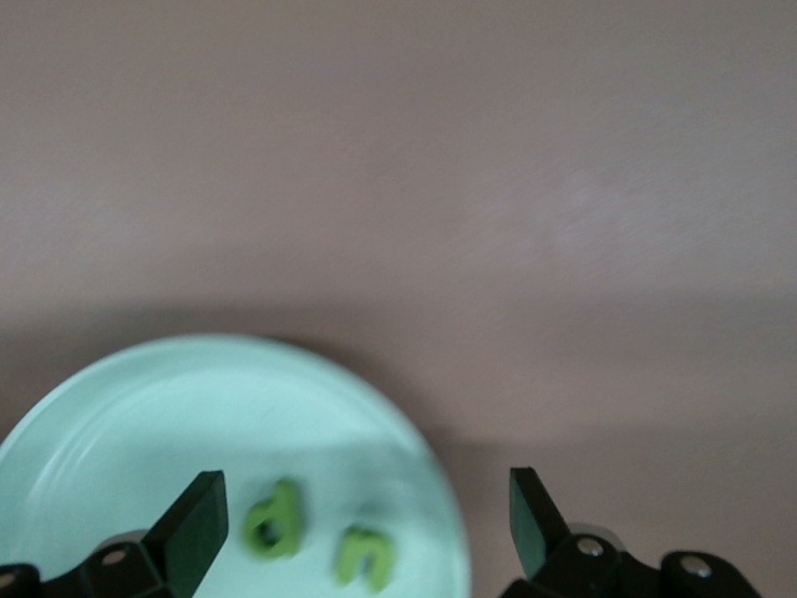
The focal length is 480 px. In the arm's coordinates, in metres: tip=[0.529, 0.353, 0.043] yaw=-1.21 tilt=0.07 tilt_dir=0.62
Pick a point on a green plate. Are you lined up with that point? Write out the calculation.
Green plate: pixel (169, 410)
Where the gripper would land: (376, 440)
Error right in the picture ≈ -0.087 m
Error up in the picture ≈ 0.014 m
Picture right, in the arm's axes = (cos(yaw), sin(yaw)) = (cos(-1.21), sin(-1.21)) = (0.353, -0.936)
Picture up, in the arm's axes = (-sin(yaw), cos(yaw)) = (0.936, 0.353)
Move = error right · picture right + error up · picture up = -0.087 · (0.353, -0.936) + 0.014 · (0.936, 0.353) = (-0.018, 0.086) m
Goal = tip + move = (0.529, 0.353) + (-0.018, 0.086) = (0.511, 0.439) m
Distance to move = √((-0.018)² + 0.086²) = 0.088 m
Lined up (within 0.02 m)? 0.088 ≥ 0.02, so no
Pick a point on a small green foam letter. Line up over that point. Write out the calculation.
Small green foam letter: pixel (366, 553)
Where the gripper would land: (376, 440)
Error right in the picture ≈ -0.005 m
Error up in the picture ≈ -0.047 m
Picture right, in the arm's axes = (cos(yaw), sin(yaw)) = (cos(-1.21), sin(-1.21)) = (0.353, -0.936)
Picture up, in the arm's axes = (-sin(yaw), cos(yaw)) = (0.936, 0.353)
Move = error right · picture right + error up · picture up = -0.005 · (0.353, -0.936) + (-0.047) · (0.936, 0.353) = (-0.046, -0.012) m
Goal = tip + move = (0.529, 0.353) + (-0.046, -0.012) = (0.483, 0.341) m
Distance to move = √((-0.046)² + (-0.012)²) = 0.048 m
Lined up before moving (within 0.02 m)? 0.048 ≥ 0.02, so no
